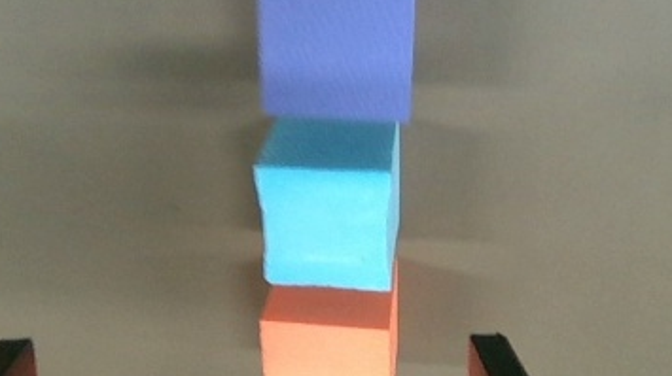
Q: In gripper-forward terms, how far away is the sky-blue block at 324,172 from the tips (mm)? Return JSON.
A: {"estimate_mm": 134}
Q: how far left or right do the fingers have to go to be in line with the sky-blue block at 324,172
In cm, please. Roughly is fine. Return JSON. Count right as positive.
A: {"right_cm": 2}
